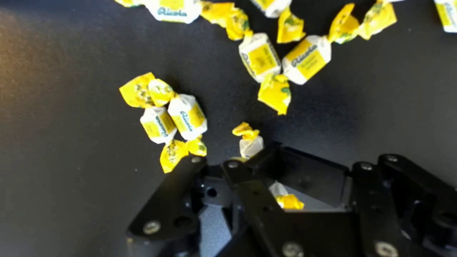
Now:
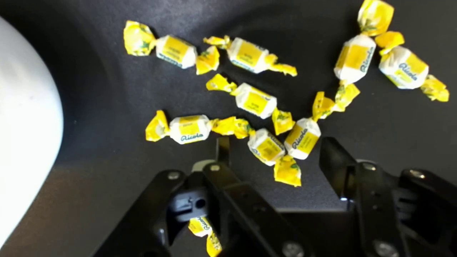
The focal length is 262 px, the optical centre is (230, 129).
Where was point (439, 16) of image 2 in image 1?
out of view
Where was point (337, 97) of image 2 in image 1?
[368, 15]
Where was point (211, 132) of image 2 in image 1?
[199, 17]
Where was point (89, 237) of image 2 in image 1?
[30, 111]
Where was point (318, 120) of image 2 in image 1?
[333, 43]
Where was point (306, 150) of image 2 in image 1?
[306, 74]
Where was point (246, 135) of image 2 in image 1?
[240, 37]
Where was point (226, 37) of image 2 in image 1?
out of view
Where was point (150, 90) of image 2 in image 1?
out of view
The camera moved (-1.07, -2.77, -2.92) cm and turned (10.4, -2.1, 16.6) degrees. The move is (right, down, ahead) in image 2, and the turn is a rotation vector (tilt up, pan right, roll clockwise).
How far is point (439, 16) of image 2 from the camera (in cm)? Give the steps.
Match in image 1: out of view, so can't triangulate
Depth ≈ 15.1 cm
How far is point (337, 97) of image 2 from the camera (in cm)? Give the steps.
Match in image 1: (368, 15)
Lens distortion: small
Corrected for the turn = (368, 15) rotated by (-10.4, 2.1, -16.6) degrees = (340, 33)
Parallax in y = 33 - 97 = -64 px
Pixels from centre = 33 - 129 = -96 px
Depth = (focal length × move down - pixels from centre × move ahead) / parallax = (262 × (-2.77) - (-96) × (-2.92)) / (-64) = (-725.74 - 280.32) / (-64) = -1006.06 / (-64) = 15.7 cm
